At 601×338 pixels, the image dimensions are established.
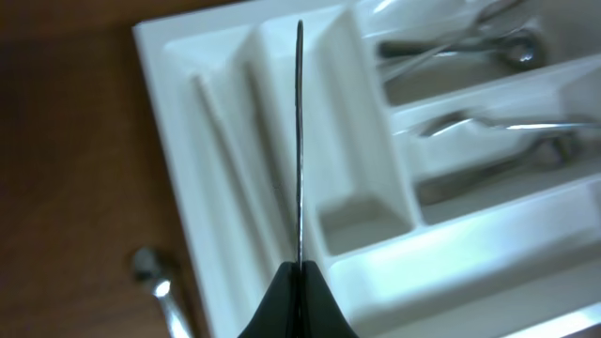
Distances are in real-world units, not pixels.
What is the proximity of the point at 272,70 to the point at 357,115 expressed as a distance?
0.088m

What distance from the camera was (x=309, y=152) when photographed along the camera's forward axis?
0.293m

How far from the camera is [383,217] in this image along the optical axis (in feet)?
0.910

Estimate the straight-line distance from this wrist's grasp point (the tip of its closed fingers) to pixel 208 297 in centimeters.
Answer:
15.9

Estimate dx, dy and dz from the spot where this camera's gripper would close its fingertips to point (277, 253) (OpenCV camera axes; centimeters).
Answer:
(-2.1, 4.4, 18.7)

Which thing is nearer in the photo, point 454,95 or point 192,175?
point 192,175

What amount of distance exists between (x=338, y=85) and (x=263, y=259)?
0.180 metres

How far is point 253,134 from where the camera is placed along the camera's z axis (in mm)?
290

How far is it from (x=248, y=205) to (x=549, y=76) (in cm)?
30.5

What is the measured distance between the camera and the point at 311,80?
0.983ft

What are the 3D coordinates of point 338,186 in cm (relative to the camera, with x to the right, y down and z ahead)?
(3.5, 1.6, 29.3)

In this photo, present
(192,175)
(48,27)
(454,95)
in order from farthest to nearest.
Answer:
1. (48,27)
2. (454,95)
3. (192,175)

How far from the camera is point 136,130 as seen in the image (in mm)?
280

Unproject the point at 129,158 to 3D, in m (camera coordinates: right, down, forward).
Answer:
(-0.158, -0.011, 0.277)

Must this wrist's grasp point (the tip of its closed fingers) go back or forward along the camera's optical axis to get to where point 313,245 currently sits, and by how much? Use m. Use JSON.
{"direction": "forward", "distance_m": 0.146}

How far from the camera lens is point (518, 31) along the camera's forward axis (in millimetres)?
305

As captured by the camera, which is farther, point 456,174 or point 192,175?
point 456,174

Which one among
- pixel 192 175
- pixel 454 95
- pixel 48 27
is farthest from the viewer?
pixel 48 27

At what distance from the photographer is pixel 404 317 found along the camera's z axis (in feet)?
0.934

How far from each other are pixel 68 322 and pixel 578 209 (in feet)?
1.636

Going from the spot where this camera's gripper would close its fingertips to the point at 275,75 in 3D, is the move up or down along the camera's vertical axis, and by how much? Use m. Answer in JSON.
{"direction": "up", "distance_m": 0.111}

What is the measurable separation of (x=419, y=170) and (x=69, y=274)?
333mm

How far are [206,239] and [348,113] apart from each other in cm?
17.3

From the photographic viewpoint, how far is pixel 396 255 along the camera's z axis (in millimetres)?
290

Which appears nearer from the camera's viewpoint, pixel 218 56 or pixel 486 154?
pixel 218 56

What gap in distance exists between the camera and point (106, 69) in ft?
0.928

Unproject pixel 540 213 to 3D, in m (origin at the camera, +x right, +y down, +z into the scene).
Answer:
(0.244, 0.045, 0.308)
